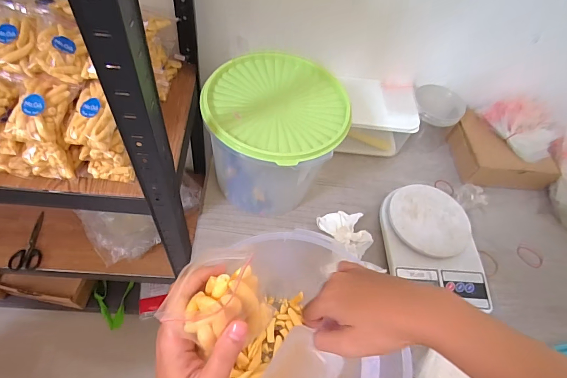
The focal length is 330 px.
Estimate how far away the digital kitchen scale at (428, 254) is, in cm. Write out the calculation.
Opposite edges: (390, 192), (490, 312)
Real size ≈ 25.8 cm
Size in the image = sqrt((490 - 390)^2 + (312 - 192)^2) = 156 px
Distance from the camera = focal length * real size / size in the image = 330 * 25.8 / 156 = 54.6 cm
